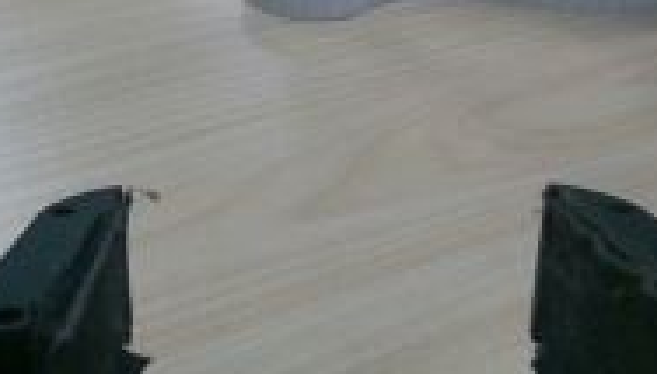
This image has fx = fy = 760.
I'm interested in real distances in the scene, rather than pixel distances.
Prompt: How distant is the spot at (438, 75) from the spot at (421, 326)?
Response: I get 5.3 in.

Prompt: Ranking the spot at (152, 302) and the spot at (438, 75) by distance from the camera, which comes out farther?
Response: I'd go with the spot at (438, 75).

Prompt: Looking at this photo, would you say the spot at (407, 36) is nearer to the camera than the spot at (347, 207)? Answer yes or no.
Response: No.

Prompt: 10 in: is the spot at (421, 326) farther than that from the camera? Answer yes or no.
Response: No.

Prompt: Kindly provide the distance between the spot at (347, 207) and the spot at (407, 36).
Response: Best guess: 4.9 in.

